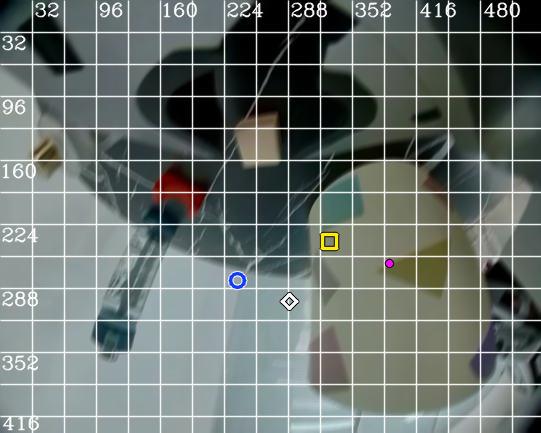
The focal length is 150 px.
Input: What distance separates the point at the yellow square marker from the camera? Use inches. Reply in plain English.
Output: The point at the yellow square marker has a depth from the camera of 4.9 inches.
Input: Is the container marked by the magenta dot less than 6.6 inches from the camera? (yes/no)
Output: Yes.
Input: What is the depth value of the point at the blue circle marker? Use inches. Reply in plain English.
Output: From the lens, the point at the blue circle marker is about 43.2 inches away.
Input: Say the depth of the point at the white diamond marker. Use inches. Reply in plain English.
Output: The point at the white diamond marker lies at roughly 41.2 inches from the camera.
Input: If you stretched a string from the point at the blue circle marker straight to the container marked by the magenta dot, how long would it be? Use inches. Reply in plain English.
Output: The distance of the point at the blue circle marker from the container marked by the magenta dot is about 46.4 inches.
